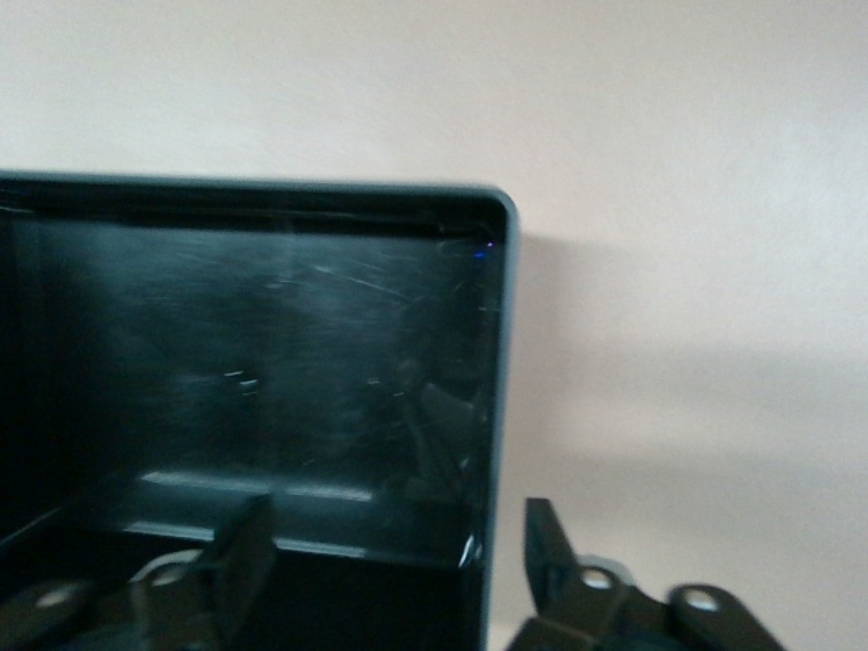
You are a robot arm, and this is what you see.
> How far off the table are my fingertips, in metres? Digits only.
0.166
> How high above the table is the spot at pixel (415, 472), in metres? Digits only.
0.024
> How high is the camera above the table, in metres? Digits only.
0.316
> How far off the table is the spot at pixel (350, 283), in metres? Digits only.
0.028
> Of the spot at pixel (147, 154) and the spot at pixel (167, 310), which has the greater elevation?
spot at pixel (167, 310)
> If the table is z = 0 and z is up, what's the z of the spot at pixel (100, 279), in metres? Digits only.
0.028
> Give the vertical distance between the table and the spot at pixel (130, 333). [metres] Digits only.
0.026
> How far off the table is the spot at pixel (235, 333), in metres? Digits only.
0.026
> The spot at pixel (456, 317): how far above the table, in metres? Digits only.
0.027
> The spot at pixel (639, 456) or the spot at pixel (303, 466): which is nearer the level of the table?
spot at pixel (639, 456)
